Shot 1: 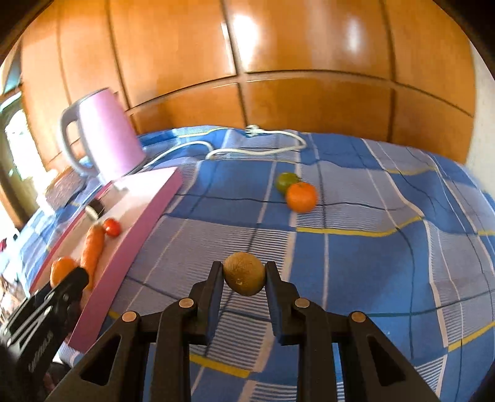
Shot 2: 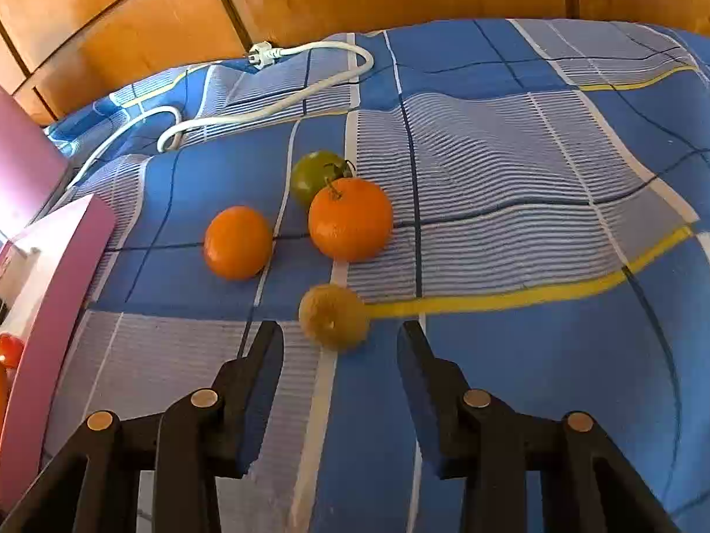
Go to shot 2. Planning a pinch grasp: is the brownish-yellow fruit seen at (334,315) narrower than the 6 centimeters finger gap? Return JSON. {"result": true}
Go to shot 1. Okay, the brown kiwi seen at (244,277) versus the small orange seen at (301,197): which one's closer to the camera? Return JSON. {"result": "brown kiwi"}
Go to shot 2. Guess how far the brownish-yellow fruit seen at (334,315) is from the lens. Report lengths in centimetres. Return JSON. {"result_cm": 13.0}
